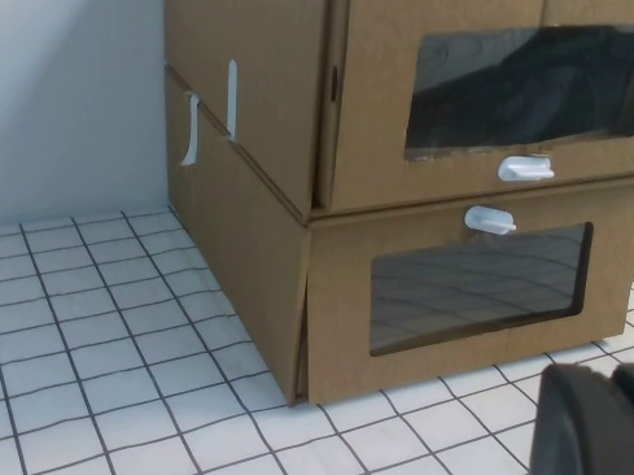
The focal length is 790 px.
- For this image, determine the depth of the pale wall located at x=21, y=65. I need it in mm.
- 723 mm
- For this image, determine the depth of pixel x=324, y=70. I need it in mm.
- 459 mm
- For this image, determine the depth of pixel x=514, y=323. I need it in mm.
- 618 mm
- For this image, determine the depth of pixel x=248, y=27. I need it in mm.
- 546 mm
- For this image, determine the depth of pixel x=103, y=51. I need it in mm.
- 744 mm
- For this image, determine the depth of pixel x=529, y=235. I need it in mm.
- 590 mm
